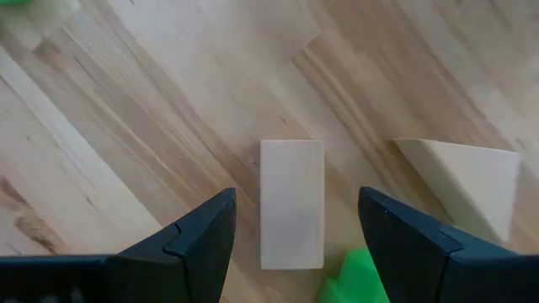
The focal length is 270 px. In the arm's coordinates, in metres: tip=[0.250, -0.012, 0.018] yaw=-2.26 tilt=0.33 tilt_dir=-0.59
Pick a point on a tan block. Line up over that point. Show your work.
Tan block: at (292, 202)
Going straight down, the gripper lands at: (297, 185)
Error right in the image ~ -0.003 m
Error up in the image ~ -0.009 m
Image right, in the arm's axes = (cos(yaw), sin(yaw)) = (cos(-2.26), sin(-2.26)) = (-0.636, -0.772)
Image up, in the arm's axes = (-sin(yaw), cos(yaw)) = (0.772, -0.636)
Move = error right * image right + error up * image up = -0.003 * (-0.636, -0.772) + (-0.009) * (0.772, -0.636) = (-0.005, 0.008) m
Goal = tip + move = (0.250, -0.012) + (-0.005, 0.008) = (0.245, -0.004) m
Distance to move = sqrt((-0.005)**2 + 0.008**2) = 0.009 m
Lined up to begin with (within 0.02 m)? 0.009 < 0.02, so yes
